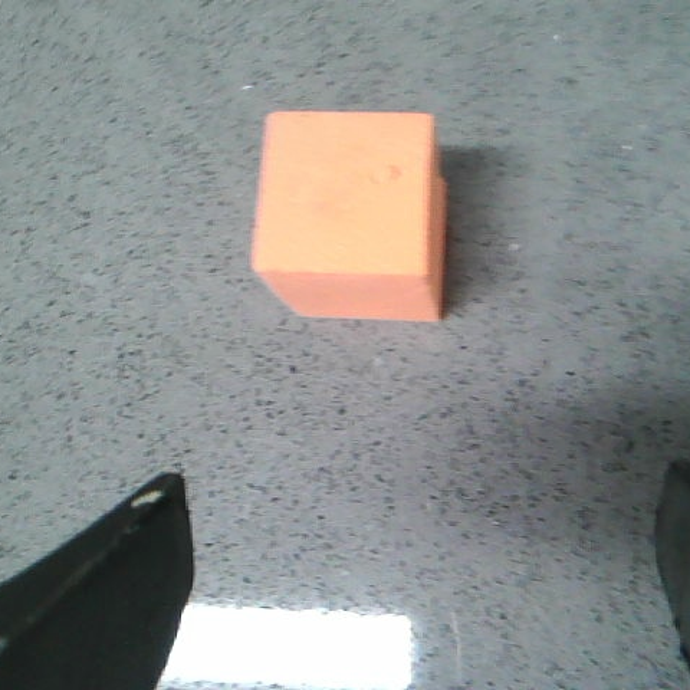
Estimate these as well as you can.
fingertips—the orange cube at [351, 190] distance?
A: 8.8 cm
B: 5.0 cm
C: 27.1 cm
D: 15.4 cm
D
